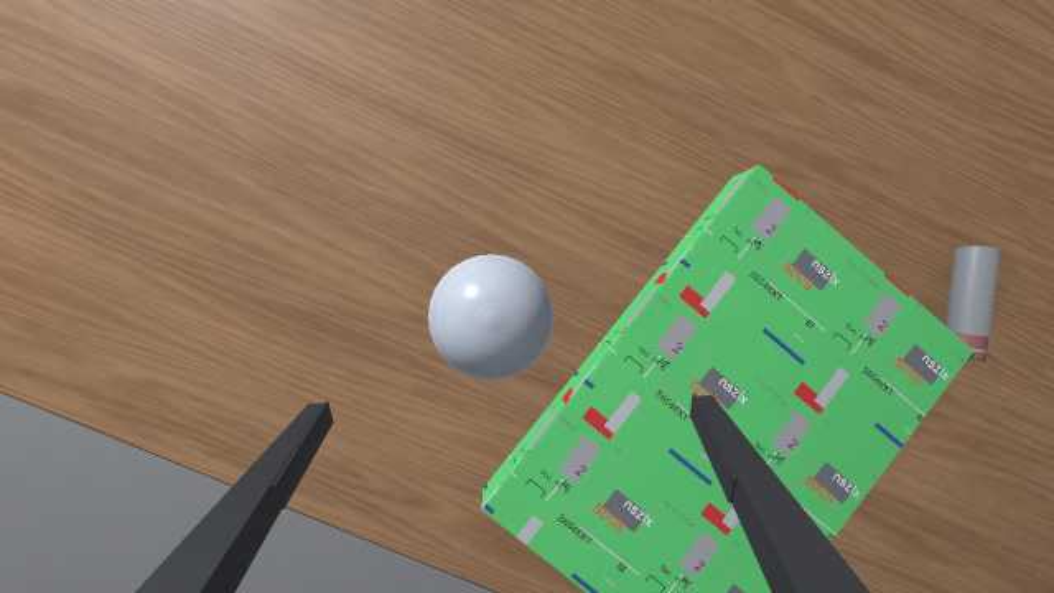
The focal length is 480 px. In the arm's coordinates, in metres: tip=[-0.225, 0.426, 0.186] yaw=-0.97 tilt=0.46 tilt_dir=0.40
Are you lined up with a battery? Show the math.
Battery: at (972, 297)
Where the gripper would land: (502, 365)
Error right in the picture ≈ 0.290 m
Error up in the picture ≈ 0.027 m
Picture right, in the arm's axes = (cos(yaw), sin(yaw)) = (cos(-0.97), sin(-0.97)) = (0.565, -0.825)
Picture up, in the arm's axes = (-sin(yaw), cos(yaw)) = (0.825, 0.565)
Move = error right * picture right + error up * picture up = 0.290 * (0.565, -0.825) + 0.027 * (0.825, 0.565) = (0.186, -0.224) m
New position = tip + move = (-0.225, 0.426) + (0.186, -0.224) = (-0.039, 0.202) m
Length of the move = sqrt(0.186^2 + (-0.224)^2) = 0.291 m
Lined up (within 0.02 m)? 0.291 >= 0.02, so no
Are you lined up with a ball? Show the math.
Ball: at (491, 317)
Where the gripper would land: (502, 365)
Error right in the picture ≈ -0.004 m
Error up in the picture ≈ 0.024 m
Picture right, in the arm's axes = (cos(yaw), sin(yaw)) = (cos(-0.97), sin(-0.97)) = (0.565, -0.825)
Picture up, in the arm's axes = (-sin(yaw), cos(yaw)) = (0.825, 0.565)
Move = error right * picture right + error up * picture up = -0.004 * (0.565, -0.825) + 0.024 * (0.825, 0.565) = (0.018, 0.017) m
New position = tip + move = (-0.225, 0.426) + (0.018, 0.017) = (-0.207, 0.443) m
Length of the move = sqrt(0.018^2 + 0.017^2) = 0.025 m
Lined up (within 0.02 m)? 0.025 >= 0.02, so no
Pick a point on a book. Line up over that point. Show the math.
Book: at (771, 364)
Where the gripper would land: (502, 365)
Error right in the picture ≈ 0.153 m
Error up in the picture ≈ -0.008 m
Picture right, in the arm's axes = (cos(yaw), sin(yaw)) = (cos(-0.97), sin(-0.97)) = (0.565, -0.825)
Picture up, in the arm's axes = (-sin(yaw), cos(yaw)) = (0.825, 0.565)
Move = error right * picture right + error up * picture up = 0.153 * (0.565, -0.825) + (-0.008) * (0.825, 0.565) = (0.080, -0.131) m
New position = tip + move = (-0.225, 0.426) + (0.080, -0.131) = (-0.145, 0.295) m
Length of the move = sqrt(0.080^2 + (-0.131)^2) = 0.153 m
Lined up before the move (within 0.02 m)? 0.153 >= 0.02, so no
